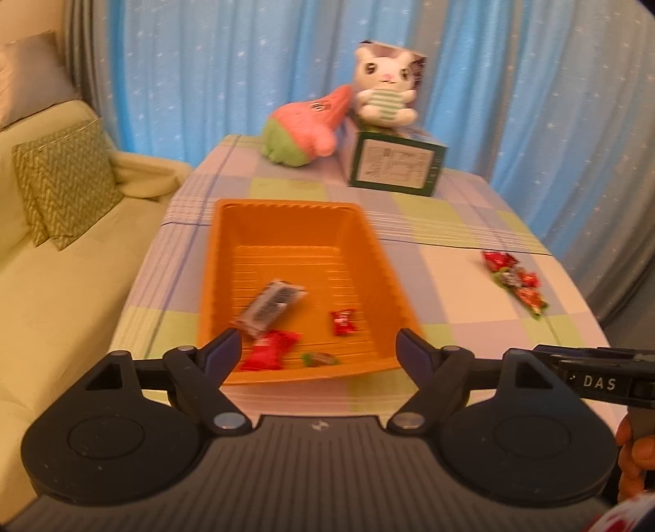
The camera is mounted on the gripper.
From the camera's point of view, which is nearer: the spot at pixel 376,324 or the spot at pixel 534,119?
The spot at pixel 376,324.
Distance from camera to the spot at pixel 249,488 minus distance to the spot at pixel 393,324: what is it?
-28.1 cm.
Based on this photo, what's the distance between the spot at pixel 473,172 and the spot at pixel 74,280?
132.5 cm.
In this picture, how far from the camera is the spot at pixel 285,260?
43.4 cm.
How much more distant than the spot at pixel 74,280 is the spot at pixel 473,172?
18.5 cm.
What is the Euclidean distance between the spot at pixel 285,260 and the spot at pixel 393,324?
18.5 cm.
